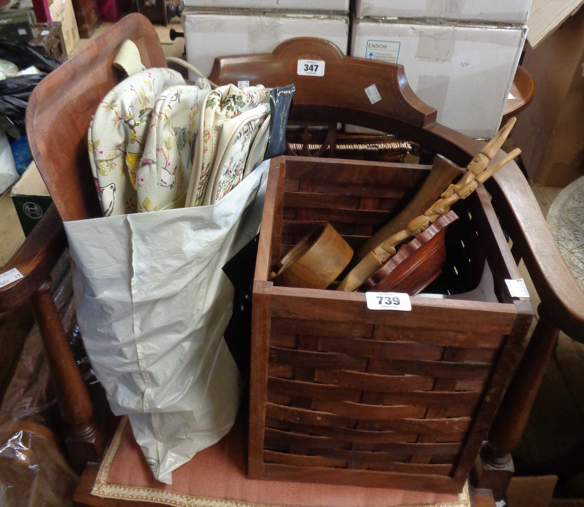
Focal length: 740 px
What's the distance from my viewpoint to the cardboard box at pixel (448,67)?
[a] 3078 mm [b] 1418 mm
[b]
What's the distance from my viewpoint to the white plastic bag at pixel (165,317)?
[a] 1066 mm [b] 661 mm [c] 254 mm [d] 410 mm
[a]
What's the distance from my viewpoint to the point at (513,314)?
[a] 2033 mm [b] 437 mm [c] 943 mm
[c]
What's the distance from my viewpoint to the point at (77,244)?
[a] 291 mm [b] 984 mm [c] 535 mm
[b]
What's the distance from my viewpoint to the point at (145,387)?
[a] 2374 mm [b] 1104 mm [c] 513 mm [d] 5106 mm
[b]
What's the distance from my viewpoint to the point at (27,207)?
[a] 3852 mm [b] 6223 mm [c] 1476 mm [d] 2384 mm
[c]
